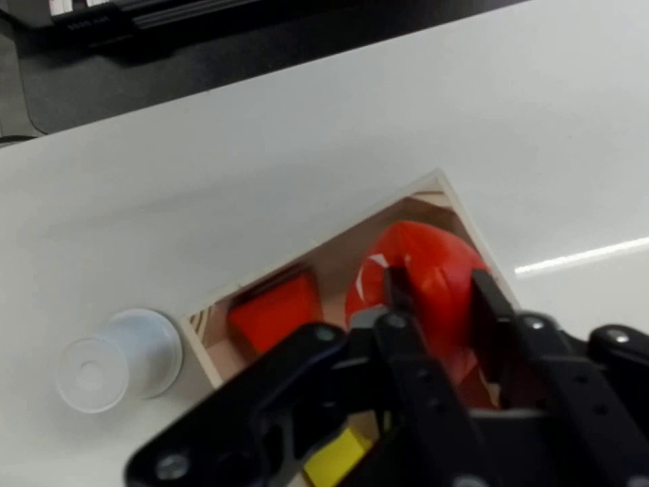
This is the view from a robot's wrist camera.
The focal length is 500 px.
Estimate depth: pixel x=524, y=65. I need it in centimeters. 26.3 cm
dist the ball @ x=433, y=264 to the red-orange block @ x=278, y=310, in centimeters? 9.5 cm
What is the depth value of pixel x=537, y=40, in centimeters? 26.3 cm
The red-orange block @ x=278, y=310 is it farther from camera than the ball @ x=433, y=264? yes
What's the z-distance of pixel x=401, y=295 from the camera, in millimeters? 146 mm
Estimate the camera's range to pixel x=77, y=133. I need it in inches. 11.6 in
